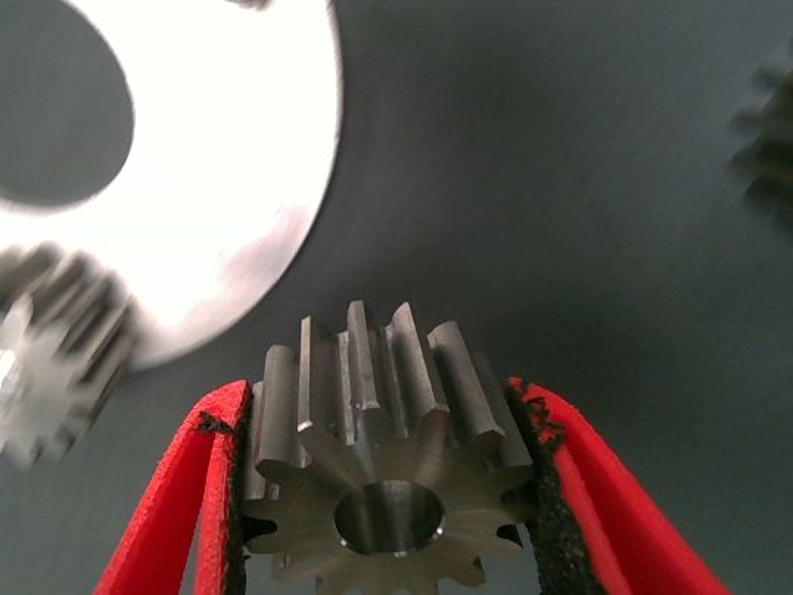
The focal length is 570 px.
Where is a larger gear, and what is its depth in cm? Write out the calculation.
Location: (388, 461)
Opposite edges: (249, 447), (530, 465)
Size in pixels = sqrt((530 - 249)^2 + (465 - 447)^2) = 282 px
Real size ≈ 3.8 cm
Depth = focal length * real size / size in pixels = 570 * 3.8 / 282 = 7.7 cm
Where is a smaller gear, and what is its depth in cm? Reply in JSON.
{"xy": [15, 357], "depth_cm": 11.8}
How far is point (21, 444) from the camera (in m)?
0.12
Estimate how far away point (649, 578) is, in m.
0.06
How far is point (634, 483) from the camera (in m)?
0.07
